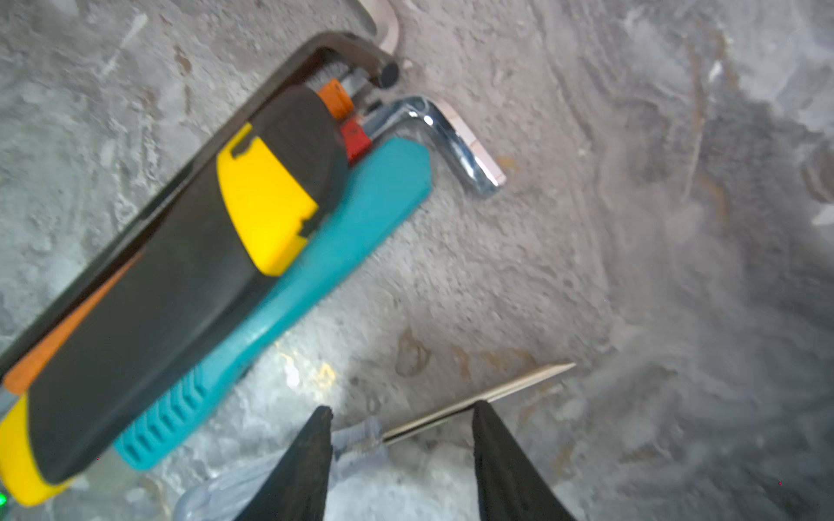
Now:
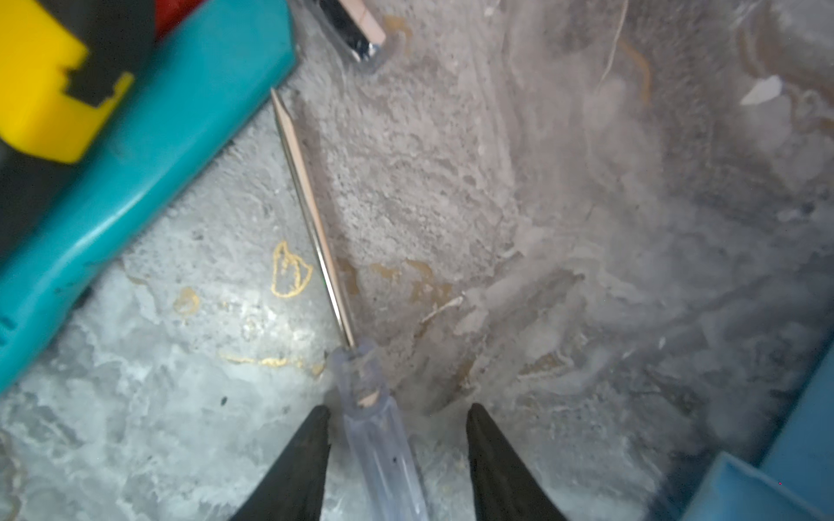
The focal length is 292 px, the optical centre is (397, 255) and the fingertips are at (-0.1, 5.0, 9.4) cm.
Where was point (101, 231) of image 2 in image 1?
[280, 320]
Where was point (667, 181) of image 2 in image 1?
[750, 289]
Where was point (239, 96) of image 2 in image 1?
[389, 219]
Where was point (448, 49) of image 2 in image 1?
[548, 180]
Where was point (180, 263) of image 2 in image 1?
[323, 343]
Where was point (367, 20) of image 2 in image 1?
[487, 160]
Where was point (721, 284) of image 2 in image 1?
[814, 386]
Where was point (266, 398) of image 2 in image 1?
[383, 467]
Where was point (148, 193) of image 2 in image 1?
[317, 292]
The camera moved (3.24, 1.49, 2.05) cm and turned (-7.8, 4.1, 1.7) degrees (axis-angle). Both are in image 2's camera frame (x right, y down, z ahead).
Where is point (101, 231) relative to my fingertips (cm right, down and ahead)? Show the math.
Match in image 1: (280, 320)
Lens distortion: small
With the camera's turn undone = (280, 320) rotated by (7.8, -4.1, -1.7) degrees = (259, 284)
Parallax in x = 259 - 101 = 158 px
Pixels from centre = 259 - 397 = -138 px
Depth = (focal length · move right - pixels from centre · move ahead) / parallax = (292 · 3.24 - (-138) · 2.05) / 158 = (946.08 - (-282.9)) / 158 = 1228.98 / 158 = 7.8 cm
Right of the camera = (x - centre x) · depth / focal length = (101 - 397) · 7.8 / 292 = -7.9 cm
Down from the camera = (y - centre y) · depth / focal length = (231 - 255) · 7.8 / 292 = -0.6 cm
From the fingertips = (right, down, depth) - fingertips = (-7.9, -0.6, 7.8) - (-0.1, 5.0, 9.4) = (-7.8, -5.6, -1.6) cm
Between the fingers? no
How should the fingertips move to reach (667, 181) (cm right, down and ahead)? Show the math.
Match in image 1: (750, 289)
Lens distortion: small, but non-square pixels can throw off triangulation
Estimated depth ≈ 9.2 cm
Right of the camera ≈ 8.6 cm
Down from the camera ≈ -2.2 cm
From the fingertips = (right, down, depth) - fingertips = (8.6, -2.2, 9.2) - (-0.1, 5.0, 9.4) = (8.7, -7.2, -0.2) cm
Between the fingers? no
